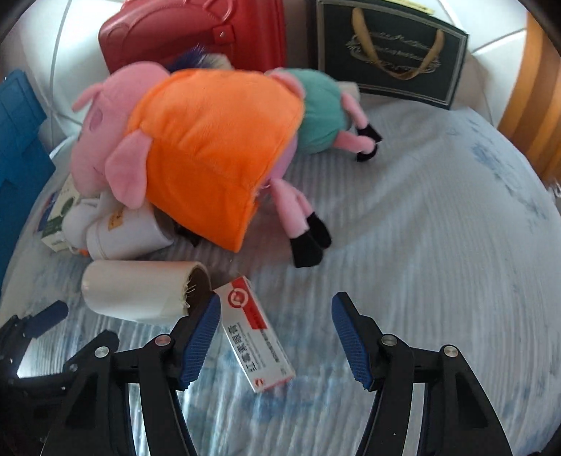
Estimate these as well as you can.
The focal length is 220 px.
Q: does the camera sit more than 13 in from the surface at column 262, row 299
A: no
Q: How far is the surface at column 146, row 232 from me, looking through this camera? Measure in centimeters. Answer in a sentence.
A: From the lens, the surface at column 146, row 232 is about 14.3 cm away.
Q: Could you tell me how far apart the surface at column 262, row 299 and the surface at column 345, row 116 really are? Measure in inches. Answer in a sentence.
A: The estimated distance from the surface at column 345, row 116 to the surface at column 262, row 299 is 6.5 in.
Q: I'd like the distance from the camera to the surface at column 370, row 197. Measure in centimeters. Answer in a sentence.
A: Along the camera's viewing axis, the surface at column 370, row 197 is 18.5 cm out.
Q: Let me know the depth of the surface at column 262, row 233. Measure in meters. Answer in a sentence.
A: The z-distance from the camera to the surface at column 262, row 233 is 0.174 m.
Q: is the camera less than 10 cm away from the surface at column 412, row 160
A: no
